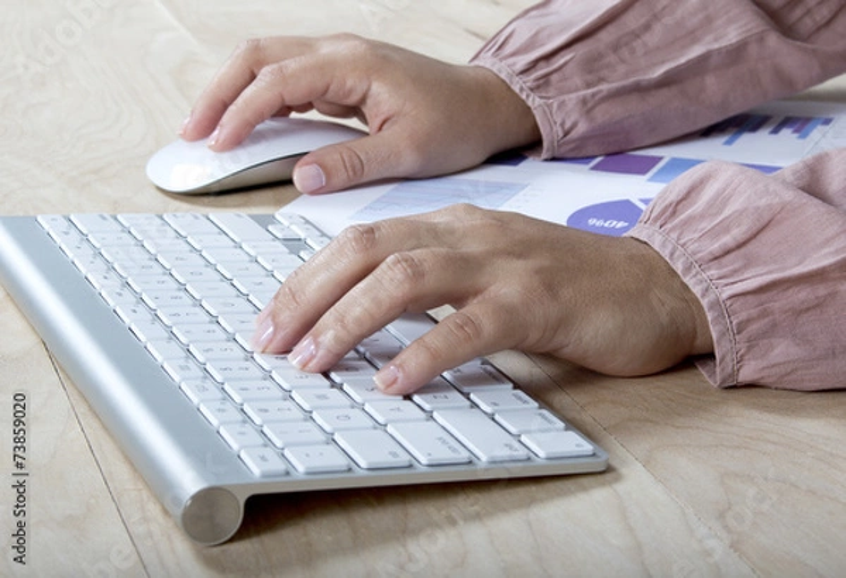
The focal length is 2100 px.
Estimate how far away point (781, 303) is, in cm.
80.4
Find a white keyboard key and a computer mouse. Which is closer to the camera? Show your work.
White keyboard key: at (481, 434), depth ≈ 72.8 cm
Computer mouse: at (246, 157), depth ≈ 97.6 cm
Comparison: 72.8 < 97.6
Closer: white keyboard key
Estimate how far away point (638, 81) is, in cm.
102.7
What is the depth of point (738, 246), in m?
0.82
